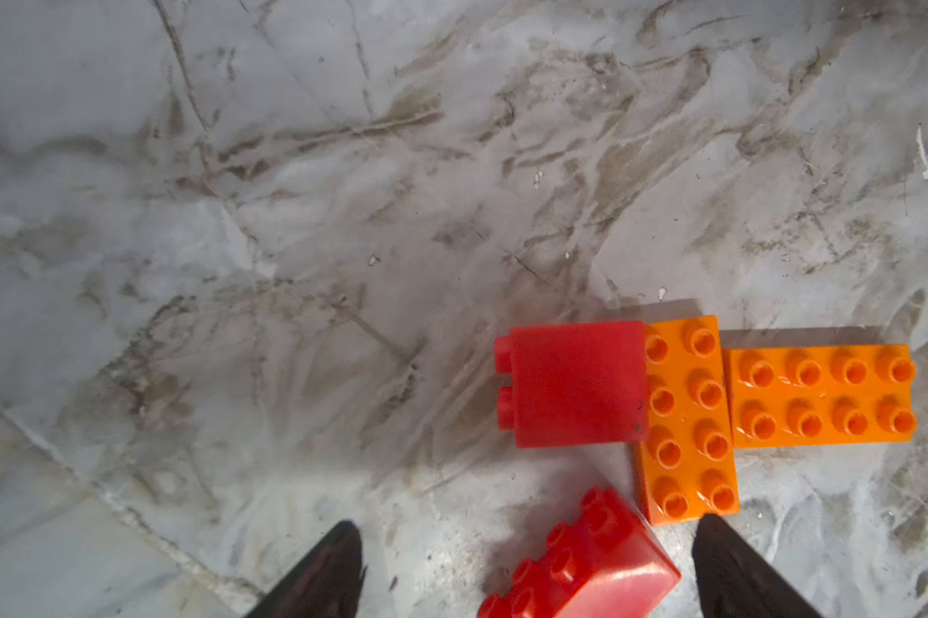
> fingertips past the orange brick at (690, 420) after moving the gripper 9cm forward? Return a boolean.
true
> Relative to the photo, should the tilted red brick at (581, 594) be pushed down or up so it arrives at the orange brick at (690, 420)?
up
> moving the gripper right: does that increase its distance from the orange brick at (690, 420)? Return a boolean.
false
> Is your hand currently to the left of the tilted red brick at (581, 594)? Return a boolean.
true
